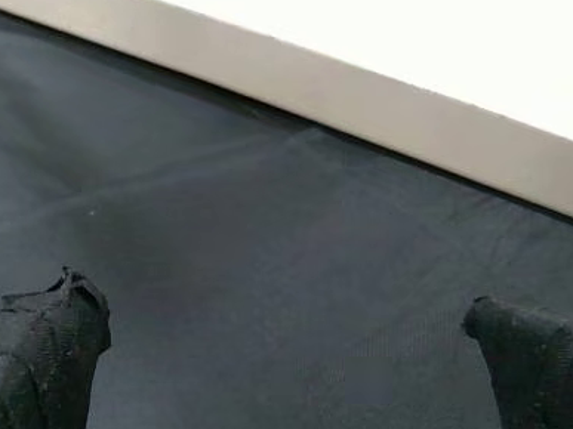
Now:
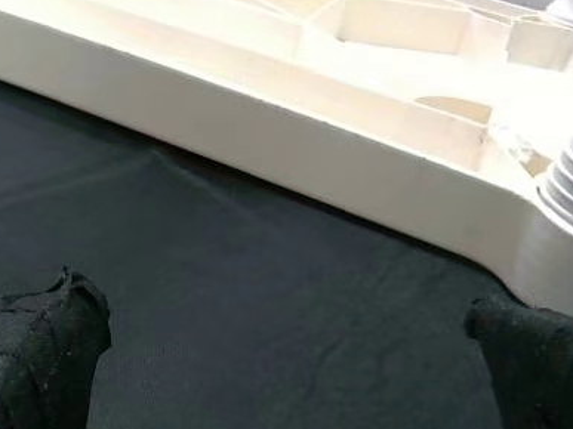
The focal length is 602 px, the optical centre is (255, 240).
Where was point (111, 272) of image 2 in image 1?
[245, 258]
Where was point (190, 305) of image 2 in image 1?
[318, 292]
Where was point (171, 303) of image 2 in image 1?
[300, 289]
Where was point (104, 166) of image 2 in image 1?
[228, 158]
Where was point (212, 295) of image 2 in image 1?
[337, 284]
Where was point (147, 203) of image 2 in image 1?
[270, 195]
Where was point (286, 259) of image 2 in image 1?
[401, 255]
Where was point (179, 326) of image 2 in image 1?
[310, 310]
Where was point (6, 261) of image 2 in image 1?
[153, 241]
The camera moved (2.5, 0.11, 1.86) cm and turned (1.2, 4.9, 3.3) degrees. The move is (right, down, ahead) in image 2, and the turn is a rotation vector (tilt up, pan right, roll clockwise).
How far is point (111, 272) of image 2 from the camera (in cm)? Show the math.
Same point in image 1: (245, 258)
Lens distortion: small
With the camera's turn undone = (245, 258) rotated by (-1.2, -4.9, -3.3) degrees = (195, 273)
Shift in x = 195 - 111 = 84 px
Pixels from centre = 195 - 255 = -60 px
Depth = (focal length * move right - pixels from centre * move ahead) / shift = (602 * 2.5 - (-60) * 1.86) / 84 = (1505 - (-111.6)) / 84 = 1616.6 / 84 = 19.2 cm
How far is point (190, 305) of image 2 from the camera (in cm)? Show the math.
Same point in image 1: (318, 292)
Lens distortion: small
With the camera's turn undone = (318, 292) rotated by (-1.2, -4.9, -3.3) degrees = (270, 302)
Shift in x = 270 - 190 = 80 px
Pixels from centre = 270 - 255 = 15 px
Depth = (focal length * move right - pixels from centre * move ahead) / shift = (602 * 2.5 - 15 * 1.86) / 80 = (1505 - 27.9) / 80 = 1477.1 / 80 = 18.5 cm
